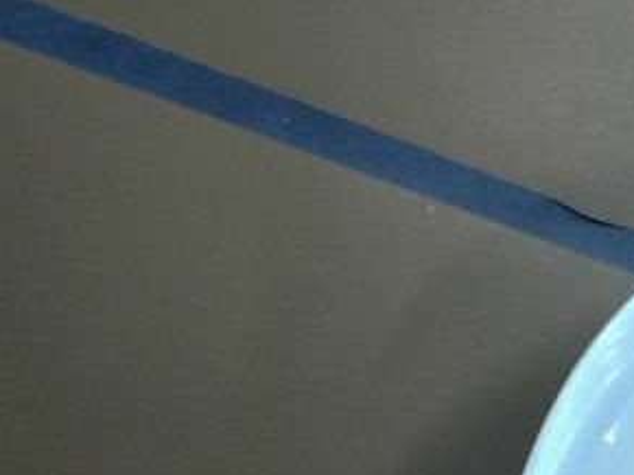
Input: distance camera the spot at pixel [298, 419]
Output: It's roughly 18.9cm from the lens.
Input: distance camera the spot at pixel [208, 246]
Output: The depth is 19.3cm.
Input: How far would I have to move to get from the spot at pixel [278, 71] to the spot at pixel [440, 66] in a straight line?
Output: 3.5cm
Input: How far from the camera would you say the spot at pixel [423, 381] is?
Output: About 19.7cm.
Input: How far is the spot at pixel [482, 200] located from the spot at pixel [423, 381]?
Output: They're about 4.0cm apart.
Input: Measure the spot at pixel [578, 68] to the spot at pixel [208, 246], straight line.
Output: Straight line: 9.3cm.
